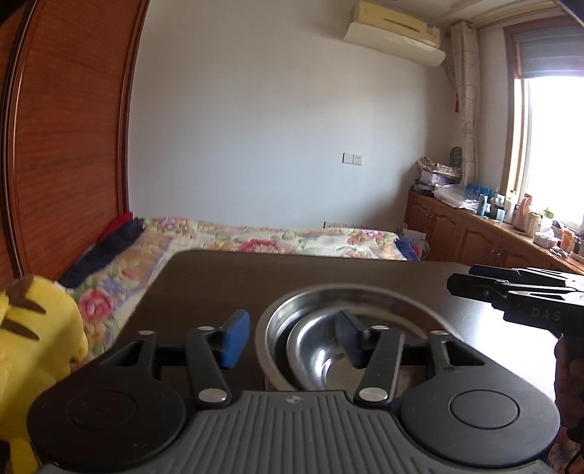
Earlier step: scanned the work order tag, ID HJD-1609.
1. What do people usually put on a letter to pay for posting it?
A postage stamp
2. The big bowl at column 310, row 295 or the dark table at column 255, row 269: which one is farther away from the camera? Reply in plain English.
The dark table is farther.
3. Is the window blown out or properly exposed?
The window is blown out to nearly pure white.
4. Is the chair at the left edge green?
No, the chair at the left edge is yellow.
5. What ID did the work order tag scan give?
HJD-1609
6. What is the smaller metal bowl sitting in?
It's sitting inside a larger metal bowl.
